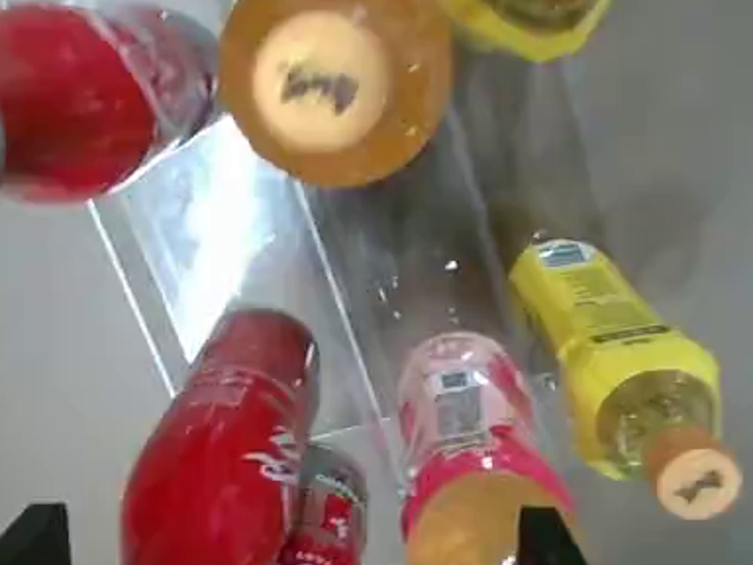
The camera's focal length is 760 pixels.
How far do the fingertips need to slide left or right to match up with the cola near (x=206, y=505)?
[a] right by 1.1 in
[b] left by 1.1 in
b
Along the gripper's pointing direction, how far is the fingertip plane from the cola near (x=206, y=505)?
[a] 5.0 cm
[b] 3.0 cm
a
